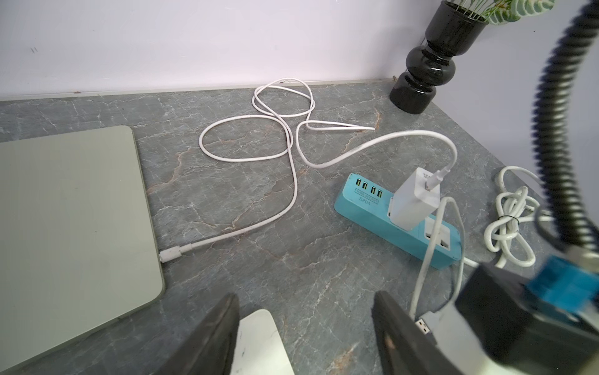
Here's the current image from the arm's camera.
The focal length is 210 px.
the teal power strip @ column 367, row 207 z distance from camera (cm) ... 26.2
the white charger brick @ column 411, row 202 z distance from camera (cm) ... 23.4
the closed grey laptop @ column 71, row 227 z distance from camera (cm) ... 19.3
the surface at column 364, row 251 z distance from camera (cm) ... 26.2
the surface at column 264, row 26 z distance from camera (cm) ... 38.0
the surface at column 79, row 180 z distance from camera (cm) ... 21.8
